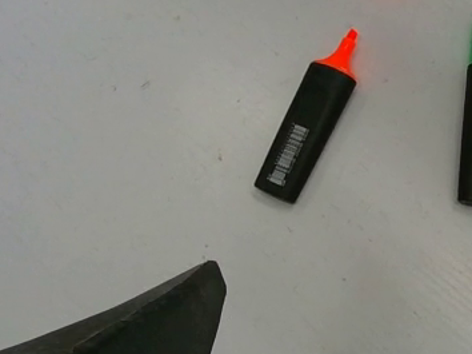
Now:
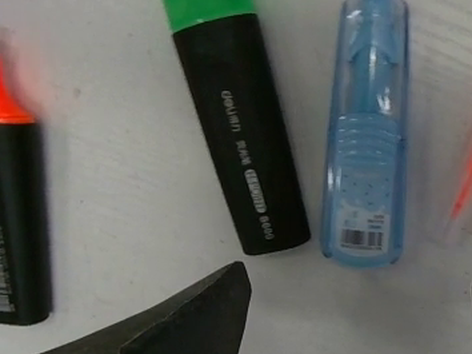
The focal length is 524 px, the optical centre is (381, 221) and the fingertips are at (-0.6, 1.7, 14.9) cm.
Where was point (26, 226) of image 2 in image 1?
[318, 138]
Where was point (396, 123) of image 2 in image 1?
out of view
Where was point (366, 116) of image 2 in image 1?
out of view
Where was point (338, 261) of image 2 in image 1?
out of view
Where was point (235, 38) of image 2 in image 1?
out of view
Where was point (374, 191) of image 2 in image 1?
out of view
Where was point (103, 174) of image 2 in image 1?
[377, 129]
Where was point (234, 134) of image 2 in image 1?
out of view
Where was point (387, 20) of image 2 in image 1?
out of view
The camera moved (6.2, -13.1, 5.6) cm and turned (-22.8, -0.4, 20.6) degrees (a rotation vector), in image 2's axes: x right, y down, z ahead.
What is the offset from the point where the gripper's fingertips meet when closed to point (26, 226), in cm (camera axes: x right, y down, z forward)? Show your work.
Match in image 1: (318, 138)
Lens distortion: small
With the camera's turn undone = (318, 138) rotated by (22.8, 0.4, -20.6) degrees = (243, -65)
Parallax in y = -65 - 226 = -291 px
Pixels from centre = -65 - 221 = -286 px
Depth = (focal length * move down - pixels from centre * move ahead) / parallax = (524 * (-13.1) - (-286) * 5.6) / (-291) = (-6864.4 - (-1601.6)) / (-291) = -5262.8 / (-291) = 18.1 cm
Right of the camera ≈ -12.5 cm
Down from the camera ≈ 0.2 cm
Offset = (right, down, depth) - fingertips = (-12.5, 0.2, 18.1) - (-0.6, 1.7, 14.9) = (-11.9, -1.5, 3.2) cm
Between the fingers? no
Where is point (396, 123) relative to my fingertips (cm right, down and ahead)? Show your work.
Match in image 1: out of view, so can't triangulate
Estimated depth ≈ 15.8 cm
Right of the camera = (x - centre x) * depth / focal length = (396 - 381) * 15.8 / 524 = 0.5 cm
Down from the camera = (y - centre y) * depth / focal length = (123 - 221) * 15.8 / 524 = -3.0 cm
Offset = (right, down, depth) - fingertips = (0.5, -3.0, 15.8) - (-0.6, 1.7, 14.9) = (1.1, -4.7, 0.9) cm
Between the fingers? no
